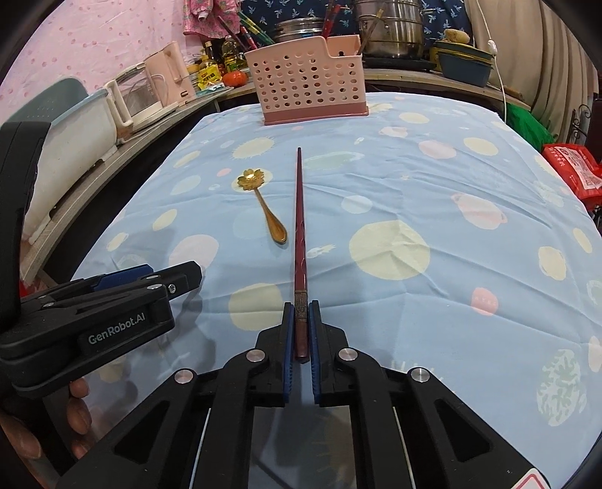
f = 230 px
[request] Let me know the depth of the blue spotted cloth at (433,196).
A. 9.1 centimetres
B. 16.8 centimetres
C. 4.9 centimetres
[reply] B
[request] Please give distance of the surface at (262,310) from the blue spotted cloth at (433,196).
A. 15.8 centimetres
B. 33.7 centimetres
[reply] A
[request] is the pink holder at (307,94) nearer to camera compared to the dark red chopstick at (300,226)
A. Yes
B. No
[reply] B
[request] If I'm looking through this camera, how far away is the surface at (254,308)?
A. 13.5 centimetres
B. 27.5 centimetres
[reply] A
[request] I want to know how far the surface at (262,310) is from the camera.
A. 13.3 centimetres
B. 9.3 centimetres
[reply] A
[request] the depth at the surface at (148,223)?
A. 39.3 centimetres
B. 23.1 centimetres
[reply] B
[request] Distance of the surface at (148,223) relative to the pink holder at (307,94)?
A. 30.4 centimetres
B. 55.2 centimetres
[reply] A
